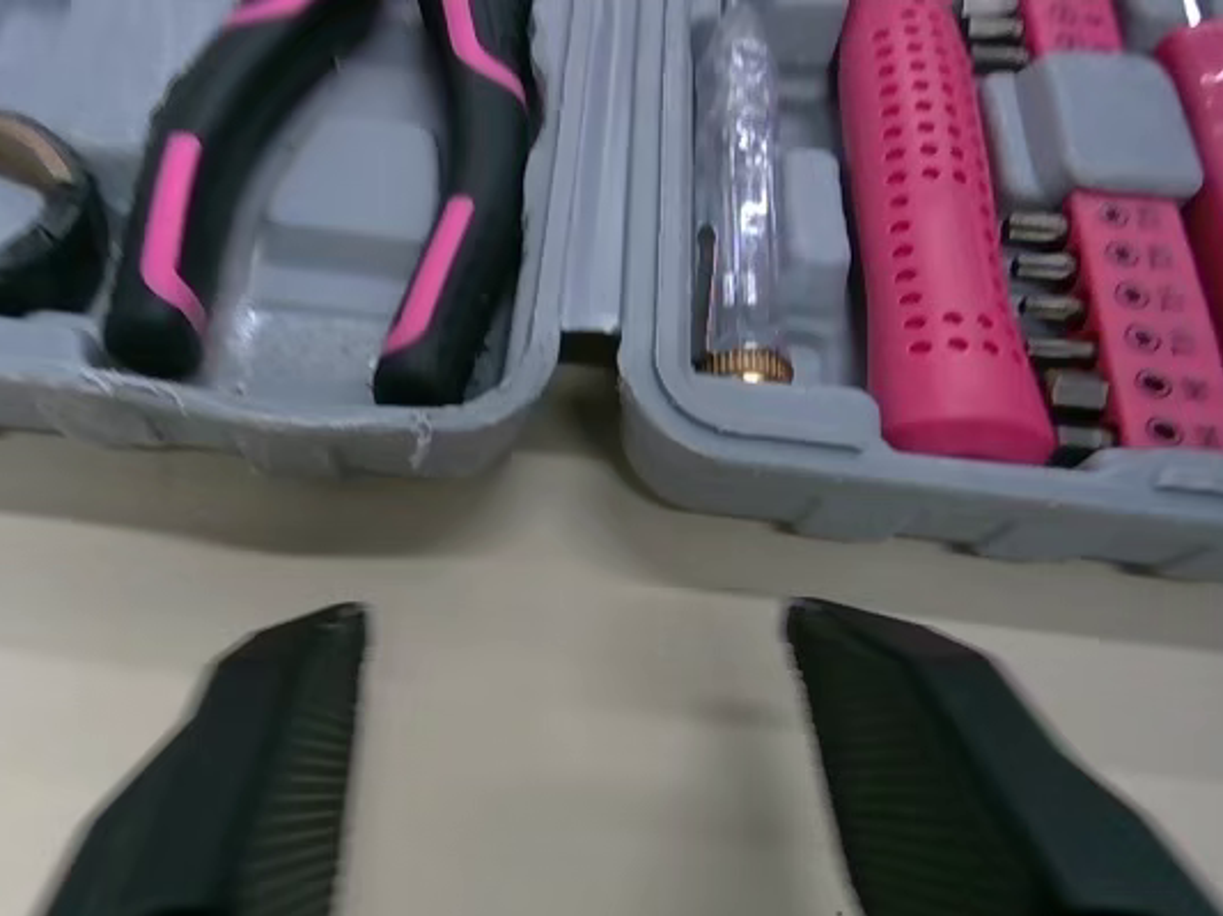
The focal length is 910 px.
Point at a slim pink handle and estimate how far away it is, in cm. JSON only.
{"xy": [953, 384], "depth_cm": 11.4}
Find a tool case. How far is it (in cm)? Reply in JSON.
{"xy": [336, 216], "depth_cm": 12.8}
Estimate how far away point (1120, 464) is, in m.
0.109
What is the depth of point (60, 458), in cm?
11.9
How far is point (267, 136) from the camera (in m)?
0.134
